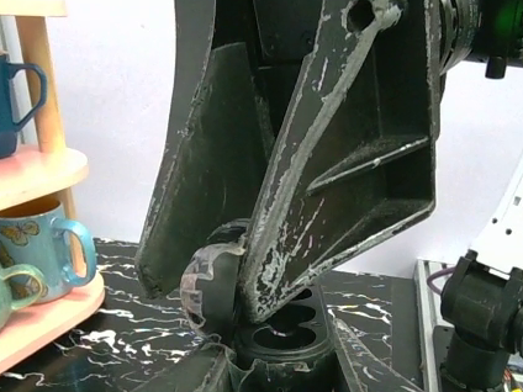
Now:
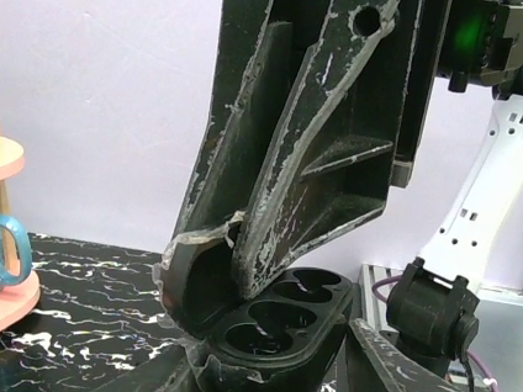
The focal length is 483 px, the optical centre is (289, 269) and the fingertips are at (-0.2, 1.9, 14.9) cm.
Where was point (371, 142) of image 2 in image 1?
[402, 140]
